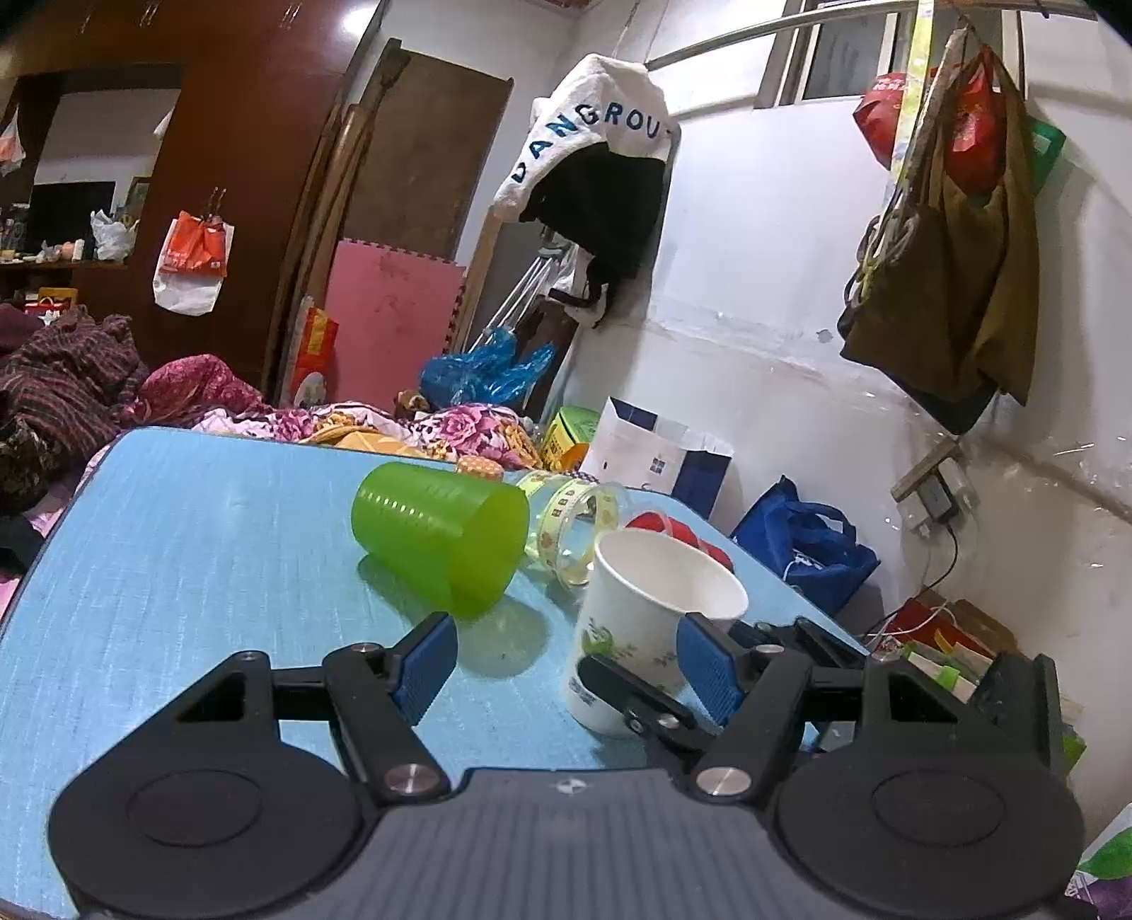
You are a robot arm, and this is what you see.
The side of the image the blue bag at (x=768, y=531) must move toward to reach the green plastic cup at (x=446, y=531) is the left.
direction to move the white paper cup at (x=642, y=637) to reach the green plastic cup at (x=446, y=531), left or right: left
The depth of the white paper cup at (x=642, y=637) relative to the blue bag at (x=768, y=531), from the camera's perspective: closer.
Pushing the blue bag at (x=768, y=531) to the green plastic cup at (x=446, y=531) moves it, in depth from the camera, closer
